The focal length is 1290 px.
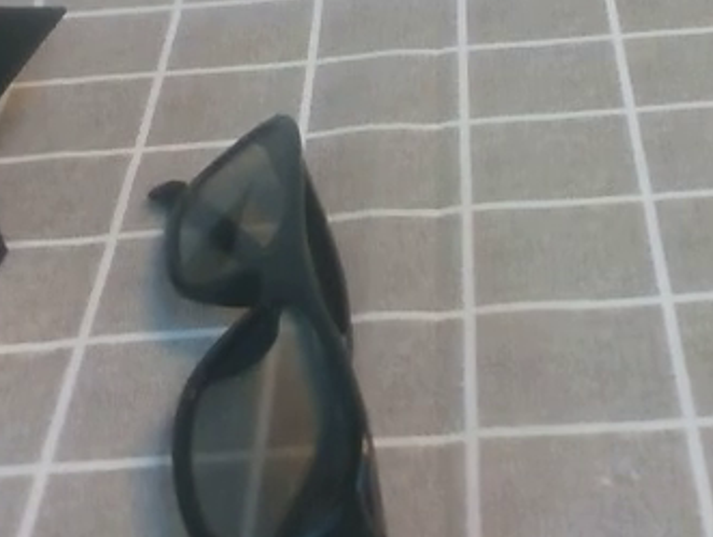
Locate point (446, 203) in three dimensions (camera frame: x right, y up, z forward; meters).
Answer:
(0.025, 0.018, 0.355)

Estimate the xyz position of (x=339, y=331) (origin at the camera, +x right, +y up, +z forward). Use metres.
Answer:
(-0.004, -0.015, 0.322)

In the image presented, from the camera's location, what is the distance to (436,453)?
0.291 m

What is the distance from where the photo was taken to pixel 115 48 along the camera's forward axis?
0.434m

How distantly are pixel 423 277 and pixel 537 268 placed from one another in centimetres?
3.0

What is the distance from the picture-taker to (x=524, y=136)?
1.225 feet

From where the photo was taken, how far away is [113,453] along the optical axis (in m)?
0.304

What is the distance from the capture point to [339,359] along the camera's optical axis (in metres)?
0.292

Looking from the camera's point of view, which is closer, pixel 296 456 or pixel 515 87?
pixel 296 456

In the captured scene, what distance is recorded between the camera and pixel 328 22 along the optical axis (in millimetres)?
432

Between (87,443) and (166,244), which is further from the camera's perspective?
(166,244)

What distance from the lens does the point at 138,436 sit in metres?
0.307

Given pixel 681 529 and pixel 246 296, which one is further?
pixel 246 296

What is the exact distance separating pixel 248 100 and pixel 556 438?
0.165m

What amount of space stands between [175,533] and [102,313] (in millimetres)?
75

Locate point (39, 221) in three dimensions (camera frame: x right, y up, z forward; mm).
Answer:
(-88, 13, 371)

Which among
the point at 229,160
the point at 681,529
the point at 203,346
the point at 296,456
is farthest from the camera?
the point at 229,160

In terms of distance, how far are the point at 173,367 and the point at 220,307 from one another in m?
0.022

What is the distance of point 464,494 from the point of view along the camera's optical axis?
0.282 meters

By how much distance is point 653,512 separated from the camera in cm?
27.3

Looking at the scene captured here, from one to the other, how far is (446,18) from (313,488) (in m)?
0.202

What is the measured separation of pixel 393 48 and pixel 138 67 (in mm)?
82

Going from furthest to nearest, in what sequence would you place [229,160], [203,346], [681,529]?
[229,160]
[203,346]
[681,529]
